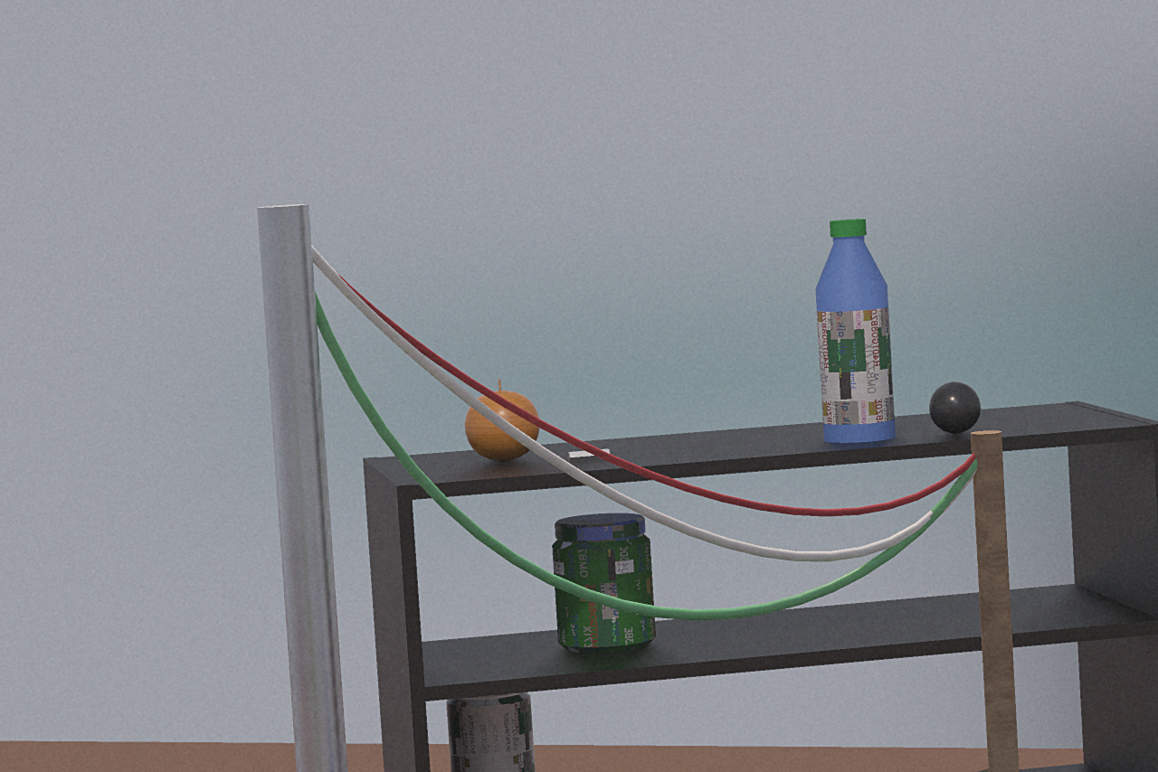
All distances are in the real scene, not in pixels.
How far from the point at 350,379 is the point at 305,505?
5.1 cm

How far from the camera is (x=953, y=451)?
2.91 metres

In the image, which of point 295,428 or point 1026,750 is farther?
point 1026,750

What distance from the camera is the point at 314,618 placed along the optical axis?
1.33 metres

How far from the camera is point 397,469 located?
295.6cm

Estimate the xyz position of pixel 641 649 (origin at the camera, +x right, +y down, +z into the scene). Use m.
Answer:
(0.052, 0.218, 2.966)

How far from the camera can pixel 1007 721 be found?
145.7 cm

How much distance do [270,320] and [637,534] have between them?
165.0cm

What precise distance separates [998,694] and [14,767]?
16.203 ft

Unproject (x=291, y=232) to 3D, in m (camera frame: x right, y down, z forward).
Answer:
(-0.106, -0.057, 1.323)

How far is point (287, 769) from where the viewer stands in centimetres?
604.6

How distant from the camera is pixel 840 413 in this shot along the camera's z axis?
2946 millimetres

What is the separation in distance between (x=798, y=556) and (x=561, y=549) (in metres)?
1.55

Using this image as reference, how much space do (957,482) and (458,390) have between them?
22.0 cm

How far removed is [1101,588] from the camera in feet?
10.18

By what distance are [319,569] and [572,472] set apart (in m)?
0.11

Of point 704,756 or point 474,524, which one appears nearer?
point 474,524

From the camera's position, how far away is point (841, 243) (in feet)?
9.67

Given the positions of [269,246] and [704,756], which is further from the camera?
[704,756]

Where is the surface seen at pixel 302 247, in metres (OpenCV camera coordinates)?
(-0.102, -0.051, 1.326)

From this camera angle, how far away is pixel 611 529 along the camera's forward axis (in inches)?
116.11
